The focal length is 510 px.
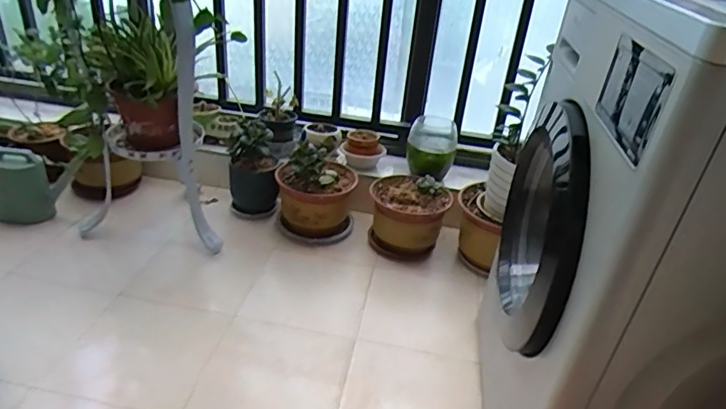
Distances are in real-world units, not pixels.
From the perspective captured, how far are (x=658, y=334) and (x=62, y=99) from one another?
185.1 cm

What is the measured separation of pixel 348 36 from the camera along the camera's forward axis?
5.144ft

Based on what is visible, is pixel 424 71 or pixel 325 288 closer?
pixel 325 288

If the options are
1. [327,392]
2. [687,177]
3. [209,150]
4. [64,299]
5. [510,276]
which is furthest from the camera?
[209,150]

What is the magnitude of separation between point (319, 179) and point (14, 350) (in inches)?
31.15

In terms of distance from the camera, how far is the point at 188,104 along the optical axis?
1228 mm

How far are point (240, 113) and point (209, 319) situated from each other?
62.8 centimetres

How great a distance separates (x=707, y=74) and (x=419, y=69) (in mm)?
1229

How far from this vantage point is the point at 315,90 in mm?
1678

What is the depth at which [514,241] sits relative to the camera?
0.952 metres

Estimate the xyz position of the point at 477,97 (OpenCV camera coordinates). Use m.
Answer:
(0.370, -0.348, 1.657)

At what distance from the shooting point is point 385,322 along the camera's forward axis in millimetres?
1219

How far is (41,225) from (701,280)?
61.28 inches

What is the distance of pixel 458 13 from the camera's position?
1520 millimetres

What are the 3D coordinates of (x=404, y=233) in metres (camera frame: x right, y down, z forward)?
(0.117, 0.081, 1.433)

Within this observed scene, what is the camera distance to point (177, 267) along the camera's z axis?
1.301m

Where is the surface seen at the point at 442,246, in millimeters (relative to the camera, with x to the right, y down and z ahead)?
(229, 123, 1480)

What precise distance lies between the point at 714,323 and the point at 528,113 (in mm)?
775

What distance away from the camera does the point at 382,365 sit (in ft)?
3.707

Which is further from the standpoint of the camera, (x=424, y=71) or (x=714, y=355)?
(x=424, y=71)

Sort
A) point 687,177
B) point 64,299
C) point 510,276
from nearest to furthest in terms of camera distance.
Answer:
point 687,177, point 510,276, point 64,299

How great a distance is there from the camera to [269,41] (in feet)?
5.034

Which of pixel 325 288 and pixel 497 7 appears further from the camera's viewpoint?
pixel 497 7
